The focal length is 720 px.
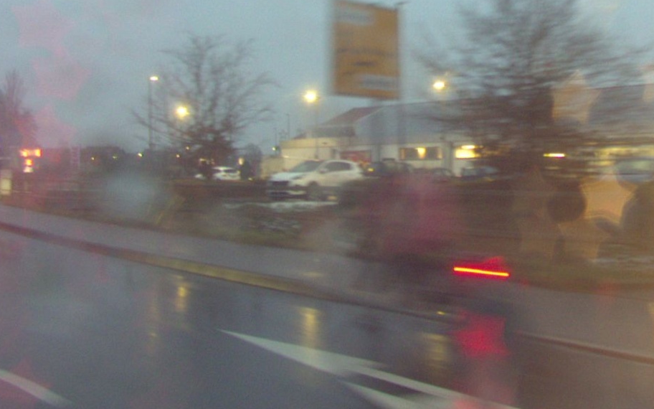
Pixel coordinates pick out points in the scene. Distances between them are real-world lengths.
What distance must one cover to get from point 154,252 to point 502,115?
865 centimetres

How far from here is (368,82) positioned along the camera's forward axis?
446 inches

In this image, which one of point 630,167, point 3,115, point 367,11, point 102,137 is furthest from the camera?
point 102,137

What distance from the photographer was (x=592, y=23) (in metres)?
14.6

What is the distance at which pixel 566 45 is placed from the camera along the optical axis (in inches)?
599

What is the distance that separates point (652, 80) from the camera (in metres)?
16.7

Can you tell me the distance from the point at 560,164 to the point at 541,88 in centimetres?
248

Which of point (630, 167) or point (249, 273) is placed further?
point (630, 167)

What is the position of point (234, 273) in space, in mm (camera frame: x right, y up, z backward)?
(-1331, -964, -10585)

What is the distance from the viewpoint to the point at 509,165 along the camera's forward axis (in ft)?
58.0

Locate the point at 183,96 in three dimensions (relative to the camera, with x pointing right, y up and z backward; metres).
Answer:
(-6.00, 4.45, -30.37)

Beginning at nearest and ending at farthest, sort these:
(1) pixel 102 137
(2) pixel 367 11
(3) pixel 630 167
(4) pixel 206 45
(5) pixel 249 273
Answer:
(5) pixel 249 273 → (2) pixel 367 11 → (3) pixel 630 167 → (4) pixel 206 45 → (1) pixel 102 137

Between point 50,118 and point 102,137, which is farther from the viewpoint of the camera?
point 102,137

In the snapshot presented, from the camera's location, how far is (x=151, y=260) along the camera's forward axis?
41.7ft

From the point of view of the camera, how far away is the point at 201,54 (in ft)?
96.0

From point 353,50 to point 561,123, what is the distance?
25.1 ft

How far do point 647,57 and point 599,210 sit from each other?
4.34 m

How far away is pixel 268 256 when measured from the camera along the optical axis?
12.2 m

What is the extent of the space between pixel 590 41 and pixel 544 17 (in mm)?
1210

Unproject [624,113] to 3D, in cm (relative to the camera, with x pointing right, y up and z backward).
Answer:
(651, 194, -1515)

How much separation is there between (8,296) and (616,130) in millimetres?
36503

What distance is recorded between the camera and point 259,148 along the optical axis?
102ft

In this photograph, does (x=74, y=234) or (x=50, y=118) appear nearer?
(x=74, y=234)
